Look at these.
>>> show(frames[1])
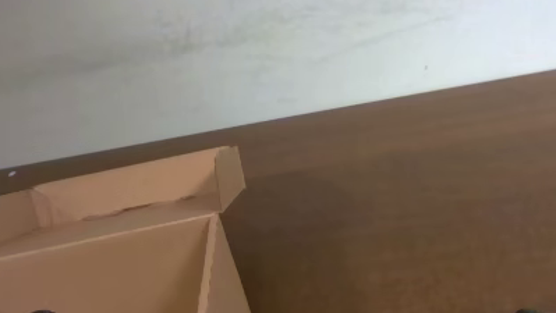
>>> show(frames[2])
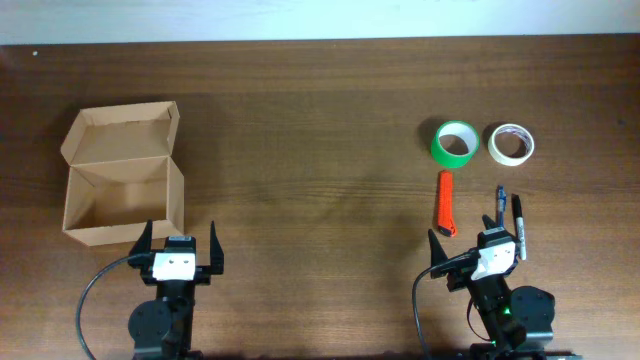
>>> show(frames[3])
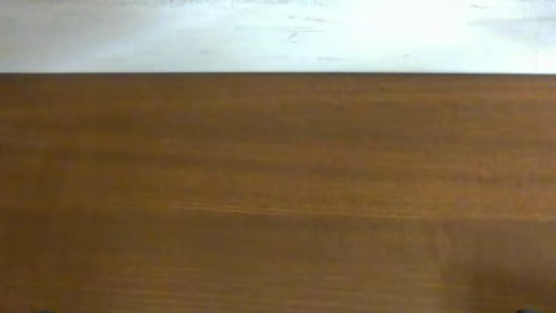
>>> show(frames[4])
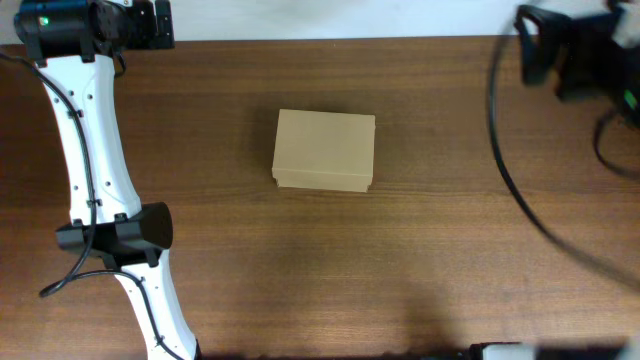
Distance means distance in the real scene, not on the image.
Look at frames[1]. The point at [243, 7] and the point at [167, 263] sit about 38.1 centimetres from each other.
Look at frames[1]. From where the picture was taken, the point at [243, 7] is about 57.0 centimetres away.
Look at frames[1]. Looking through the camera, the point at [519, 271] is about 30.9 centimetres away.
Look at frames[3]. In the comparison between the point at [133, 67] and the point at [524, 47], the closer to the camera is the point at [524, 47].
